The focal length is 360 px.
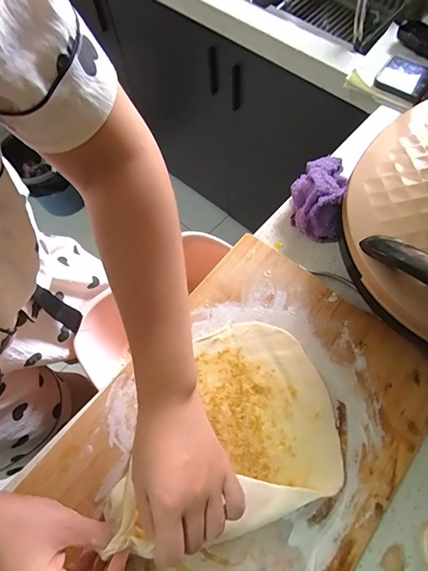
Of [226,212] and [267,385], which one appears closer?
[267,385]

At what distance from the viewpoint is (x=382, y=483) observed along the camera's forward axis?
0.365 meters

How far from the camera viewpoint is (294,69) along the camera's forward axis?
2.357 ft

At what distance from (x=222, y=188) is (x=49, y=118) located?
1.295 metres

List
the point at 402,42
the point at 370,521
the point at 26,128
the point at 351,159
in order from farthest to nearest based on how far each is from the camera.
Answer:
1. the point at 351,159
2. the point at 402,42
3. the point at 370,521
4. the point at 26,128

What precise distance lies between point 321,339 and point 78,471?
0.304 meters

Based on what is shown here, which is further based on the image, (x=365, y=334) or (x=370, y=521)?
(x=365, y=334)

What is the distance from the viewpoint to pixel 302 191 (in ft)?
1.604

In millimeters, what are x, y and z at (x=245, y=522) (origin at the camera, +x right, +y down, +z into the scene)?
(30, 224, 341)

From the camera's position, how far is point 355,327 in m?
0.431

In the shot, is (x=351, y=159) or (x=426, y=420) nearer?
(x=426, y=420)

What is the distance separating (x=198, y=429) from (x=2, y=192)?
0.236 metres

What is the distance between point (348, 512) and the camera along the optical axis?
0.356m

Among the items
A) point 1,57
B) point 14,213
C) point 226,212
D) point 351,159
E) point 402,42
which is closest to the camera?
point 1,57

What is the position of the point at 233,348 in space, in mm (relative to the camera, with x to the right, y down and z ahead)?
(24, 75, 426)

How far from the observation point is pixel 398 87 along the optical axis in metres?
0.633

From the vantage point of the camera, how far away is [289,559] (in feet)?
1.121

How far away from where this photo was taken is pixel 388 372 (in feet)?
1.340

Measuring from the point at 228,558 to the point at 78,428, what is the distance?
199mm

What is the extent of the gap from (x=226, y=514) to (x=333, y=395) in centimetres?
17.0

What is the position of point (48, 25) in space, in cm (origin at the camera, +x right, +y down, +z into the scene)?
(-9.3, -14.7, 20.3)

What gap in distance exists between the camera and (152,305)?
299 mm

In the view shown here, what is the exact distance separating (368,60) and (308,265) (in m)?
0.475
